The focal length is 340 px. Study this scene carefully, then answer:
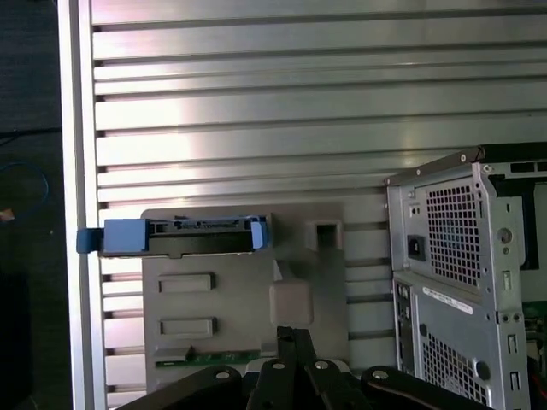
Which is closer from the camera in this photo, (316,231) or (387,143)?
(316,231)

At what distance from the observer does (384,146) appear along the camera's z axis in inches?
14.86

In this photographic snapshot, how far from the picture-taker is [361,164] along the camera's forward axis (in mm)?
376

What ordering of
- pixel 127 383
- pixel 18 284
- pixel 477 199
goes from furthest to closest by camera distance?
pixel 18 284
pixel 127 383
pixel 477 199

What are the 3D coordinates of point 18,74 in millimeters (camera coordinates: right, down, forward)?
(-914, -481, 1195)

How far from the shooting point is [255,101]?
375 mm

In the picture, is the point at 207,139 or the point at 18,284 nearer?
the point at 207,139

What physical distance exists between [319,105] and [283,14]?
11.2 centimetres

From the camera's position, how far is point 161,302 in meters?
0.356

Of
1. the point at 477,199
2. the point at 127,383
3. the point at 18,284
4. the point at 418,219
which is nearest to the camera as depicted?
the point at 477,199

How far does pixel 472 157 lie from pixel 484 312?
0.321ft

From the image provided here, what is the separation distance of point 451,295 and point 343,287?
0.132 metres

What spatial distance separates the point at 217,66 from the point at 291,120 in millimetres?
103

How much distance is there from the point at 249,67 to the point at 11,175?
120.1 cm

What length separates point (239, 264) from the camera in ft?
1.184

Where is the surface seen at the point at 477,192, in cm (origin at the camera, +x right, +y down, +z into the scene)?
(12.9, -1.1, 21.2)

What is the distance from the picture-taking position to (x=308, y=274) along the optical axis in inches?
14.35

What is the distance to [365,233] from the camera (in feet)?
1.225

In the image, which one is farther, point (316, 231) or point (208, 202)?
point (208, 202)

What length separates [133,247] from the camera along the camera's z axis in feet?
0.686

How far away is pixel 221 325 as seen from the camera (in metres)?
0.358

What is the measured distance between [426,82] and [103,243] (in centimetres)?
36.8

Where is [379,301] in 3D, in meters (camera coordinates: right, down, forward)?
(0.117, 0.101, 0.371)
